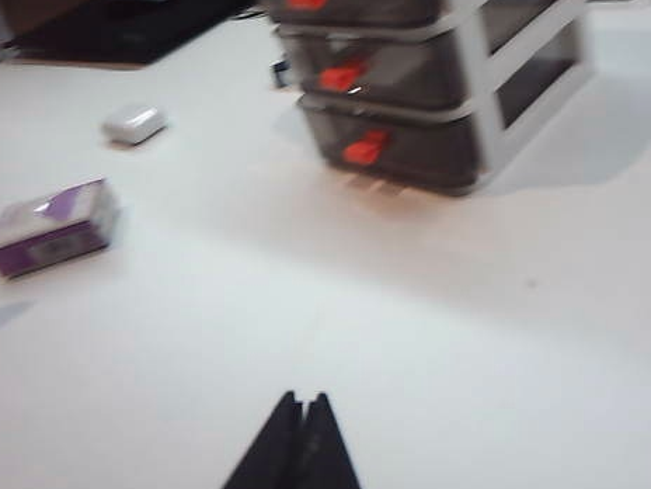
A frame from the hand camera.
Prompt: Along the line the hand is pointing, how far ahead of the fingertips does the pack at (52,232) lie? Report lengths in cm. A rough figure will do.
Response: 27

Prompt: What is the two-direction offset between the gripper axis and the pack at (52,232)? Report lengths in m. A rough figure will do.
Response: 0.20 left, 0.17 down

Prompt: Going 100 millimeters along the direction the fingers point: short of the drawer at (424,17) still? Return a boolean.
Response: True

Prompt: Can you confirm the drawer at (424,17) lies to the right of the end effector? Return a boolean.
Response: True

